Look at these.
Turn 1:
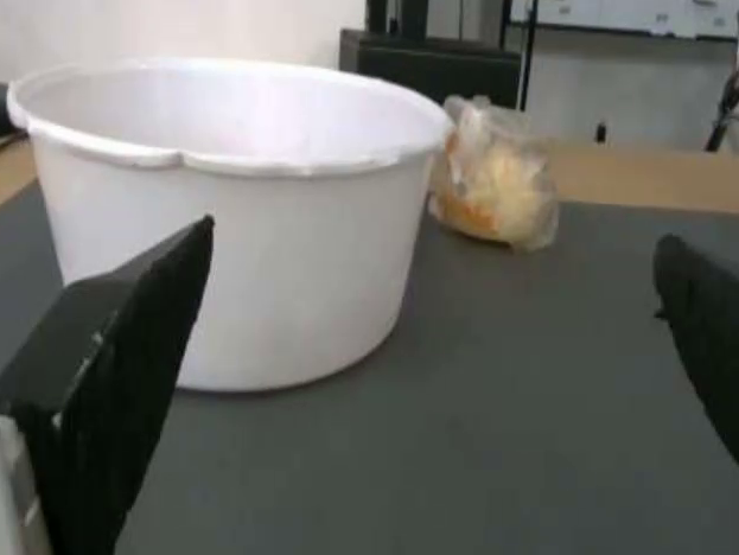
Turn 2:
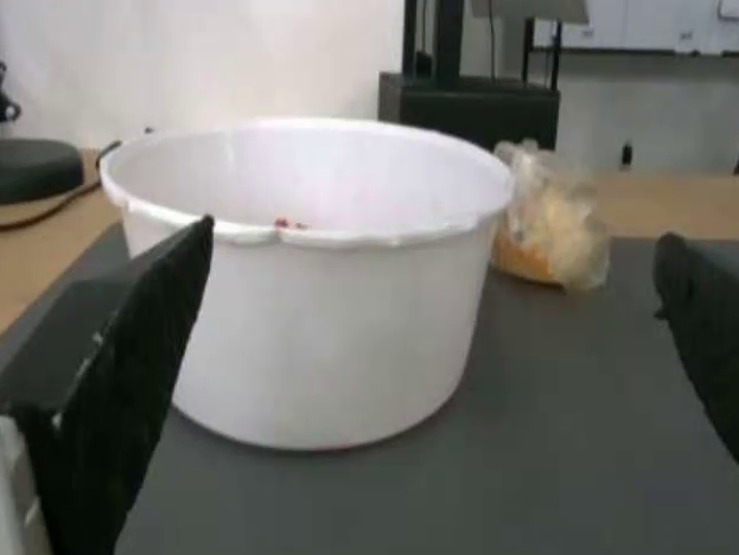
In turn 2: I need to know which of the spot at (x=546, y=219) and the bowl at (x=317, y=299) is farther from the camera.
The spot at (x=546, y=219).
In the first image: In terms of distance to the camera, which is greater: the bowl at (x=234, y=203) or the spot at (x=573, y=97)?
The spot at (x=573, y=97).
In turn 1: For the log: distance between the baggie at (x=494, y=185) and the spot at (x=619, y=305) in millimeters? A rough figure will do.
104 millimeters.
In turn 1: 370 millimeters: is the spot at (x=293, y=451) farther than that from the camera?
No.
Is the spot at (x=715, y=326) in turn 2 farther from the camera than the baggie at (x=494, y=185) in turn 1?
No.
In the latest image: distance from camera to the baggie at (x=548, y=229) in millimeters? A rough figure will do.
417 millimeters.
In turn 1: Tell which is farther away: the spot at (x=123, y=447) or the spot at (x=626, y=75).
The spot at (x=626, y=75).
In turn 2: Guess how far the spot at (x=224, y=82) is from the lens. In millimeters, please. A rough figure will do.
766 millimeters.
